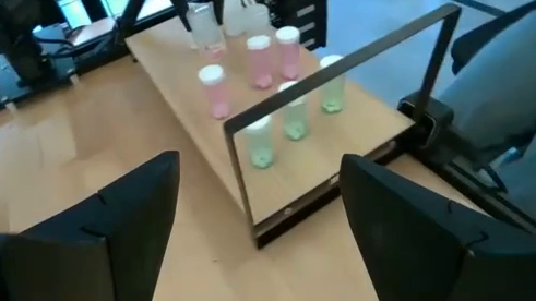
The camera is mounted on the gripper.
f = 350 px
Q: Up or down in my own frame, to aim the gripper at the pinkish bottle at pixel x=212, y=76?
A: In the gripper frame, pointing straight at the pinkish bottle at pixel x=212, y=76 requires the gripper to move down.
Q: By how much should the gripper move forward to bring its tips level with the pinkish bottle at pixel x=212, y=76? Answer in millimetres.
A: 266 millimetres more.
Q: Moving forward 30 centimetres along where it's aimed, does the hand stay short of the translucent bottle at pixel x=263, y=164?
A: No.
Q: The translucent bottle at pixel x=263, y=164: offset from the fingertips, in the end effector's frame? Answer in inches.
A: Shift 0.9 inches right, 4.6 inches down and 8.5 inches forward.
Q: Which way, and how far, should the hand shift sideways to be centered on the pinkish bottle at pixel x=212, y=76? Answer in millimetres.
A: About 29 millimetres left.
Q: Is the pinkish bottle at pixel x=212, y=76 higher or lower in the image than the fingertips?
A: The pinkish bottle at pixel x=212, y=76 is higher in the image.
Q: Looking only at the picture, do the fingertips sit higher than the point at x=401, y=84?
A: No.
